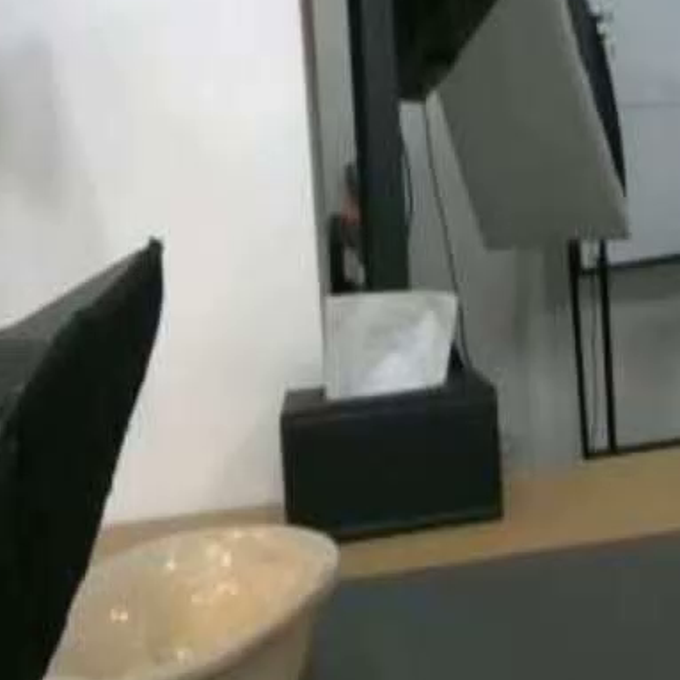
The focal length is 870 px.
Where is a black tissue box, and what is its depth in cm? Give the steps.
Location: (400, 462)
Edges: (284, 470), (499, 442)
Apparent size = sqrt((499 - 284)^2 + (470 - 442)^2) = 217 px
Actual size ≈ 19.5 cm
Distance from the camera = focal length * actual size / apparent size = 870 * 19.5 / 217 = 78.2 cm
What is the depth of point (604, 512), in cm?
77.1
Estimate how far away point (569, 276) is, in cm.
324.4
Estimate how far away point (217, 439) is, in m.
0.93
